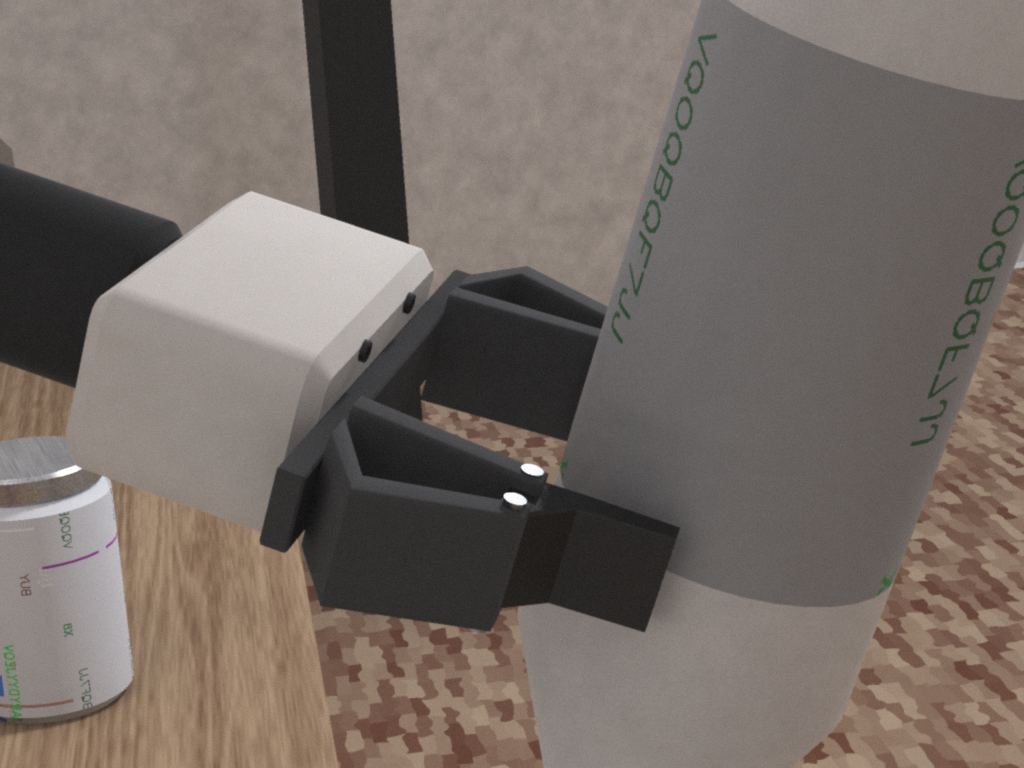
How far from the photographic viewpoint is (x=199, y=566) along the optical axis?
1326 mm

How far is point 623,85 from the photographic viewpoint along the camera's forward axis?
5178 mm

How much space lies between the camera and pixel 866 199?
1.297 feet

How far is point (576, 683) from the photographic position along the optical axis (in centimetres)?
44.8

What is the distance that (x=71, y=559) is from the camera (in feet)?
3.57

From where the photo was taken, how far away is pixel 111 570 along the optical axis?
111.3cm

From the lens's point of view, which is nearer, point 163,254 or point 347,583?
point 347,583

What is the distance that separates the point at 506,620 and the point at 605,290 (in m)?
1.85

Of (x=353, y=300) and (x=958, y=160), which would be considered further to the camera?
(x=353, y=300)

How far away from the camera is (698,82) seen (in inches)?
16.25

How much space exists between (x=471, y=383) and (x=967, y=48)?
16.4cm

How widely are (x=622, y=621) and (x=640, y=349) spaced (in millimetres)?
55

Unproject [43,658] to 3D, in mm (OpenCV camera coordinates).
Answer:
(-240, 140, 1093)

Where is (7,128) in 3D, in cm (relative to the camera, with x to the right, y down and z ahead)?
(-106.6, -54.0, 451.8)

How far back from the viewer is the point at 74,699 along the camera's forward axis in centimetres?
110.4

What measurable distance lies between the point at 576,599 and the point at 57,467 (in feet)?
2.31

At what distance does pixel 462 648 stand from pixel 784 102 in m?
3.08

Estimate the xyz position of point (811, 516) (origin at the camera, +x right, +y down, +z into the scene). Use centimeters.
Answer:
(5.9, 2.6, 42.2)

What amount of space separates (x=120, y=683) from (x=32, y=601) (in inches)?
2.87

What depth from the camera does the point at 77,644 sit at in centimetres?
109.9
